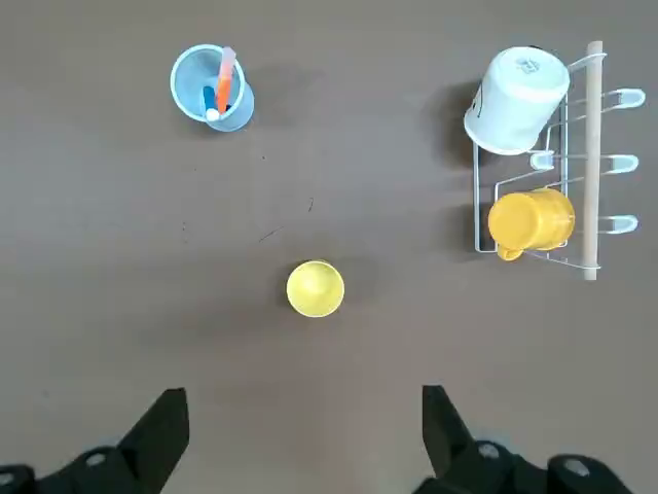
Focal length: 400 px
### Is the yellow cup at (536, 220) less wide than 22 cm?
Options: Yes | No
Yes

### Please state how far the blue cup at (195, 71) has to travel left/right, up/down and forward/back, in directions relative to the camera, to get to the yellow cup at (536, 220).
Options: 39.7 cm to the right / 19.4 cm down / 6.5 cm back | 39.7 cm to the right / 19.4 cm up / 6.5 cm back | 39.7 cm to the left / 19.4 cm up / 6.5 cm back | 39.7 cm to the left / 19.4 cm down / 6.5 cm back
39.7 cm to the right / 19.4 cm down / 6.5 cm back

